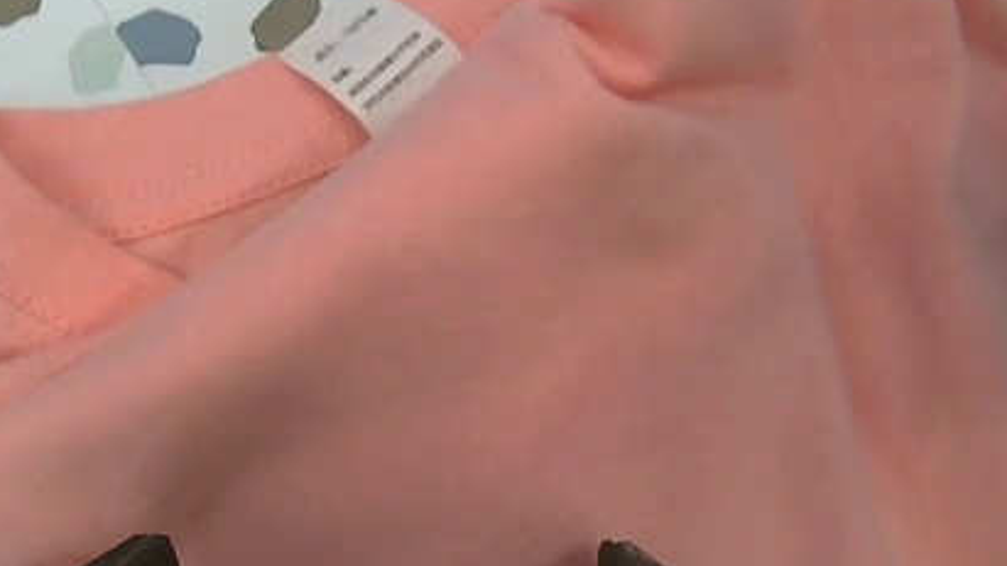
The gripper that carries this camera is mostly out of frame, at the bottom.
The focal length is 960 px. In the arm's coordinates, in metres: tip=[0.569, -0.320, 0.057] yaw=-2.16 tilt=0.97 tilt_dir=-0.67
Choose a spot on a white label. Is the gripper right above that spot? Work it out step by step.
White label: pixel (368, 50)
Where the gripper would land: (378, 557)
Gap right in the picture ≈ -0.002 m
Gap up in the picture ≈ 0.098 m
Picture right, in the arm's axes = (cos(yaw), sin(yaw)) = (cos(-2.16), sin(-2.16)) = (-0.556, -0.831)
Picture up, in the arm's axes = (-sin(yaw), cos(yaw)) = (0.831, -0.556)
Move = gap right × picture right + gap up × picture up = -0.002 × (-0.556, -0.831) + 0.098 × (0.831, -0.556) = (0.083, -0.053) m
New position = tip + move = (0.569, -0.320) + (0.083, -0.053) = (0.652, -0.373) m
Length of the move = √(0.083² + (-0.053)²) = 0.098 m
Lined up (within 0.02 m)? 0.098 ≥ 0.02, so no
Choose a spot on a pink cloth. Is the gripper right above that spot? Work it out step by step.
Pink cloth: pixel (692, 283)
Where the gripper would land: (378, 557)
Gap right in the picture ≈ 0.054 m
Gap up in the picture ≈ 0.047 m
Picture right, in the arm's axes = (cos(yaw), sin(yaw)) = (cos(-2.16), sin(-2.16)) = (-0.556, -0.831)
Picture up, in the arm's axes = (-sin(yaw), cos(yaw)) = (0.831, -0.556)
Move = gap right × picture right + gap up × picture up = 0.054 × (-0.556, -0.831) + 0.047 × (0.831, -0.556) = (0.009, -0.071) m
New position = tip + move = (0.569, -0.320) + (0.009, -0.071) = (0.578, -0.391) m
Length of the move = √(0.009² + (-0.071)²) = 0.072 m
Lined up (within 0.02 m)? 0.072 ≥ 0.02, so no
